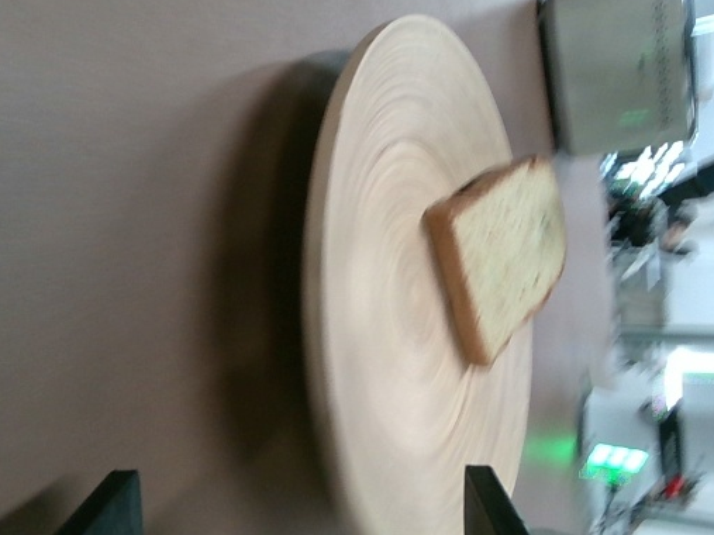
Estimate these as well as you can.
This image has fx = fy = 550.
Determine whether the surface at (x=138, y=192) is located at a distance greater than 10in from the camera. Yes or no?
no
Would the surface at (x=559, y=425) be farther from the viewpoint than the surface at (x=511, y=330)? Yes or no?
yes
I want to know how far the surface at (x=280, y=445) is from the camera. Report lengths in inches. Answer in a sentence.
That's 9.0in.
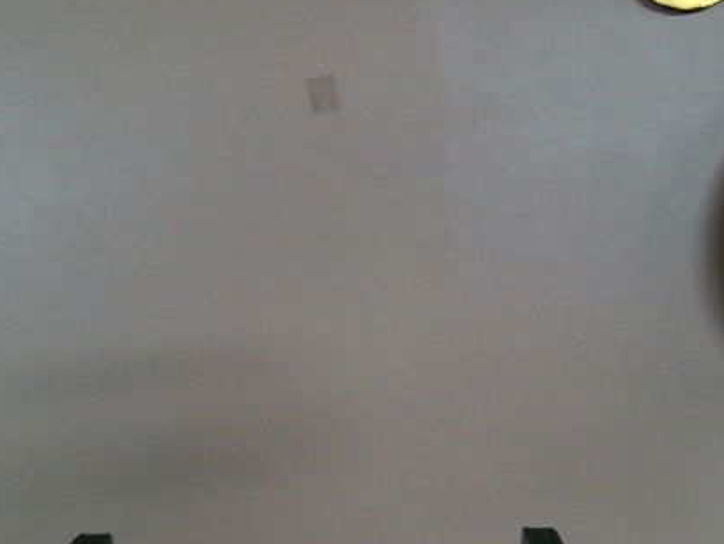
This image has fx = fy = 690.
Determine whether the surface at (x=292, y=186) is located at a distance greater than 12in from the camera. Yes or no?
yes
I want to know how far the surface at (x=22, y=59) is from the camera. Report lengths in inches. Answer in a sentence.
That's 22.8in.
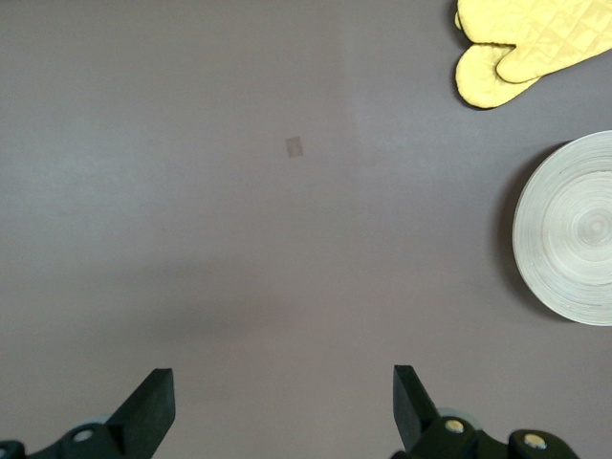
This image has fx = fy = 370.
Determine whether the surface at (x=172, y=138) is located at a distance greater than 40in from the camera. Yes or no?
no
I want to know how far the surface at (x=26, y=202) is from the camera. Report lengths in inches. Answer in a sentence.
That's 23.7in.
